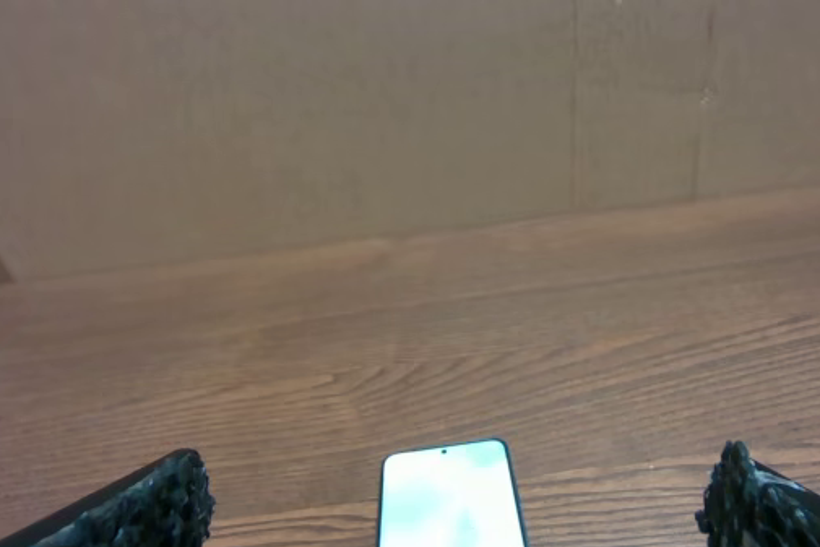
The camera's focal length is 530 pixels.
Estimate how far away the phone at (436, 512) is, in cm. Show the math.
Real size ≈ 7.6 cm
Endpoints: (380, 512), (520, 512)
Size in pixels = 520 - 380 = 140 px
Distance = focal length * real size / size in pixels = 530 * 7.6 / 140 = 28.8 cm
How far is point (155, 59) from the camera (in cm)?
52.0
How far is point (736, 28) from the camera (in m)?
0.55
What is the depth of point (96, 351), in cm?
46.6
